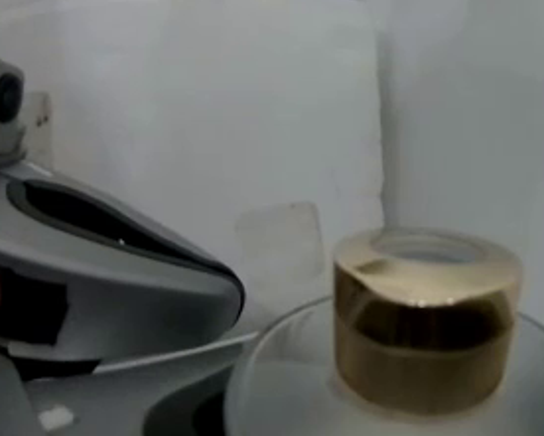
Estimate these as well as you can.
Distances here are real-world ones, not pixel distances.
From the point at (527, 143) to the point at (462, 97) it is 51 millimetres.
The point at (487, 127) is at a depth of 118 millimetres.
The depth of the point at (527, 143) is 96 millimetres.
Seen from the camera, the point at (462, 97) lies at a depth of 132 millimetres.
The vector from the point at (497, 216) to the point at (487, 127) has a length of 48 millimetres.
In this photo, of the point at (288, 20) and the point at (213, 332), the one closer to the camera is the point at (213, 332).
